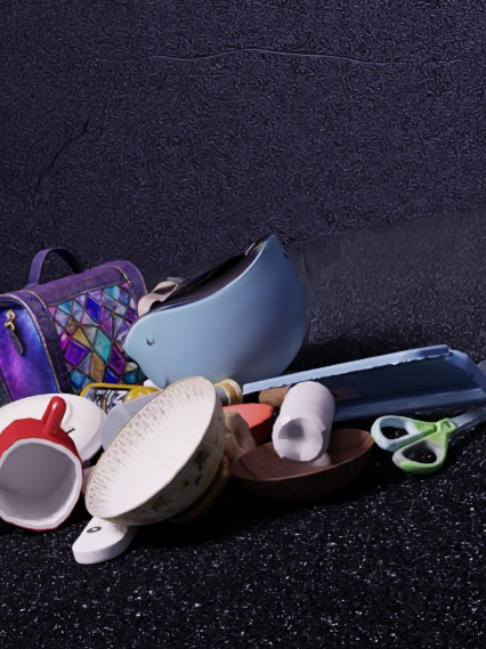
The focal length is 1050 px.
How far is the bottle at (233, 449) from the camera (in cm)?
94.5
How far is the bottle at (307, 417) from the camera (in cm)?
86.4
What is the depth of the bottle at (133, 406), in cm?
110.9
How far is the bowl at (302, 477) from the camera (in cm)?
85.6
